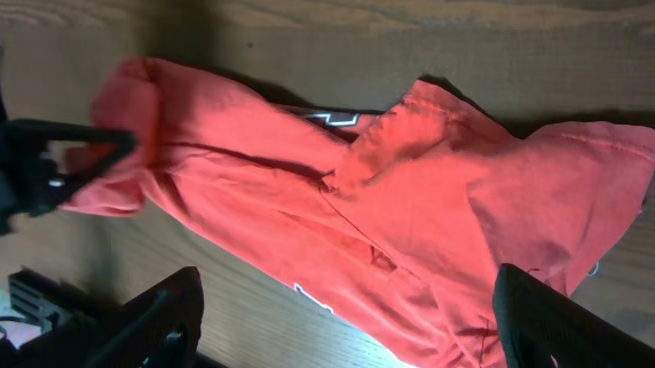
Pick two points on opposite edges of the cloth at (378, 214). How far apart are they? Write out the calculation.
True size ≈ 36.8 cm
Endpoints: (122, 162), (597, 260)
Apparent size = √((597 - 122)² + (260 - 162)²) = 485 px
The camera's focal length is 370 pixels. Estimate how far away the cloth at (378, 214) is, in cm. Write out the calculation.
Depth = focal length × true size / apparent size = 370 × 36.8 / 485 = 28.1 cm
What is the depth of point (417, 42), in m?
0.287
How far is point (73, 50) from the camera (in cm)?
46.4
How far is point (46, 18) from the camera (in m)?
0.479
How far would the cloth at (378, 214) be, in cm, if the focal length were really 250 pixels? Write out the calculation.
Depth = focal length × true size / apparent size = 250 × 36.8 / 485 = 19.0 cm
